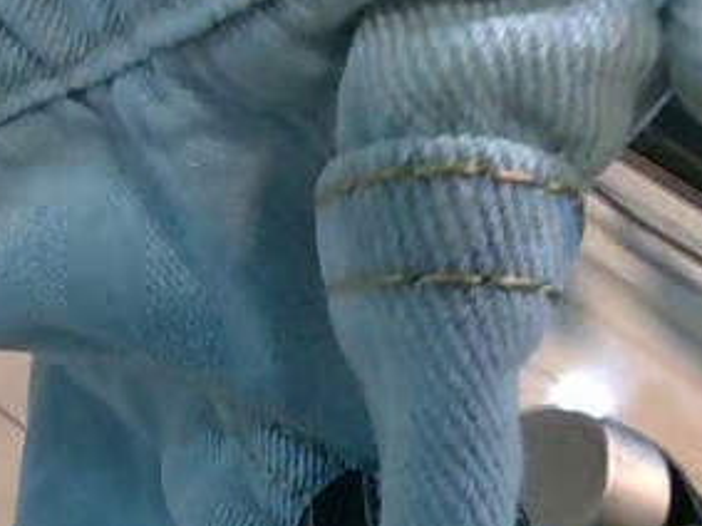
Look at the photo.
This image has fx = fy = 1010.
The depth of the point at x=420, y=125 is 2.6 inches.
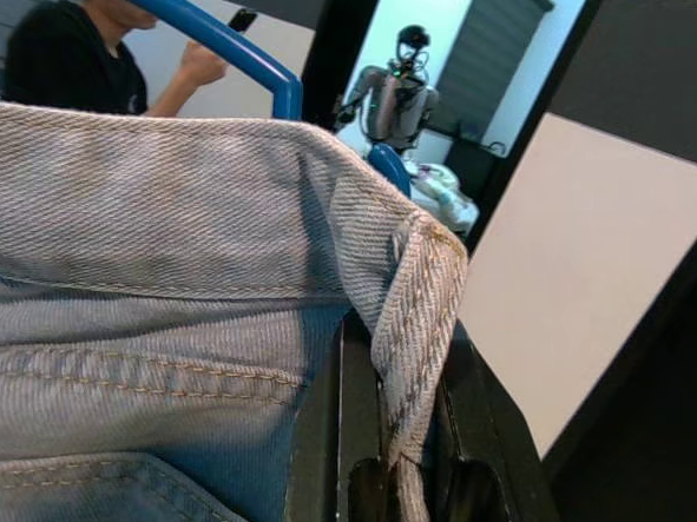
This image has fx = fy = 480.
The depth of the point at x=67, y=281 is 4.2 inches.
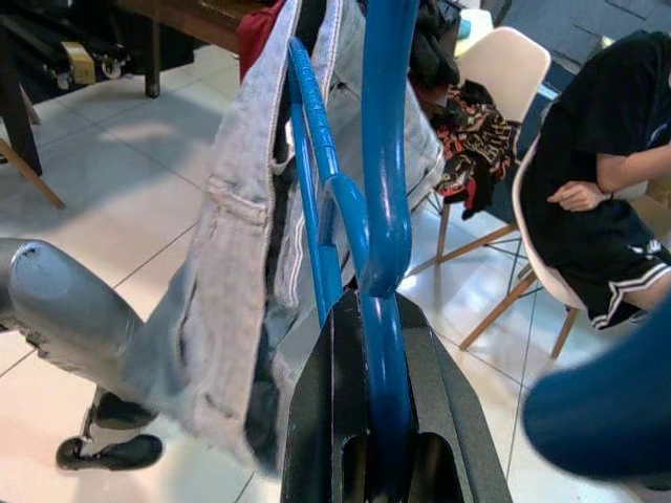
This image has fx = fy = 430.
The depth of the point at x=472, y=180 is 45.3 inches.
